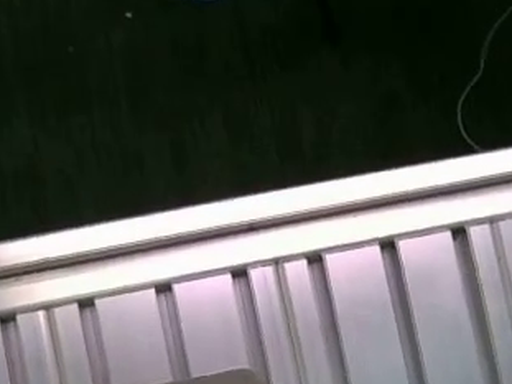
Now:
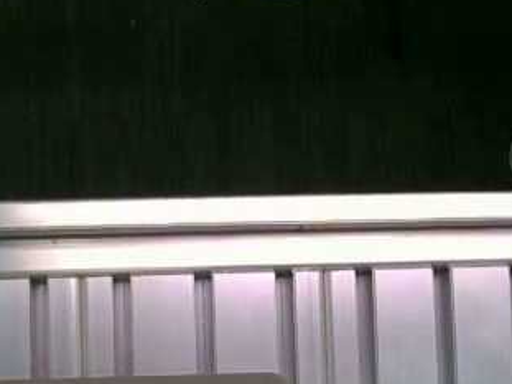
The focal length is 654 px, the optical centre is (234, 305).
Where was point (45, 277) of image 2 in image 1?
[13, 314]
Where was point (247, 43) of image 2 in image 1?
[185, 53]
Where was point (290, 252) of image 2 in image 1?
[243, 252]
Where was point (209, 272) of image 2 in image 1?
[169, 284]
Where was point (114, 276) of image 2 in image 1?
[79, 302]
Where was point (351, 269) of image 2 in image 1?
[303, 258]
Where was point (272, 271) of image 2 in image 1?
[228, 272]
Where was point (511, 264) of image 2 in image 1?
[452, 228]
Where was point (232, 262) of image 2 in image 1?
[189, 271]
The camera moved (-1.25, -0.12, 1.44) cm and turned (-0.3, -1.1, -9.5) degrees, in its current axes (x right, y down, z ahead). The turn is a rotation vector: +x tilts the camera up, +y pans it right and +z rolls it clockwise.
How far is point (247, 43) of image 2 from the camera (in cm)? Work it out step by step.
Match in image 1: (185, 53)
Lens distortion: small
Corrected for the turn = (185, 53) rotated by (0.3, 1.1, 9.5) degrees = (240, 46)
Disparity in x = 240 - 247 = -7 px, too small to triangulate
Estimated depth ≈ 116.0 cm
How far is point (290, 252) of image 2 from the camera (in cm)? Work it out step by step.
Match in image 1: (243, 252)
Lens distortion: small
Corrected for the turn = (243, 252) rotated by (0.3, 1.1, 9.5) degrees = (264, 252)
Disparity in x = 264 - 290 = -26 px
Pixels from centre = 264 - 234 = 30 px
Depth = (focal length · move right - pixels from centre · move ahead) / disparity = (654 · (-1.25) - 30 · 1.44) / (-26) = (-817.5 - 43.2) / (-26) = -860.7 / (-26) = 33.1 cm
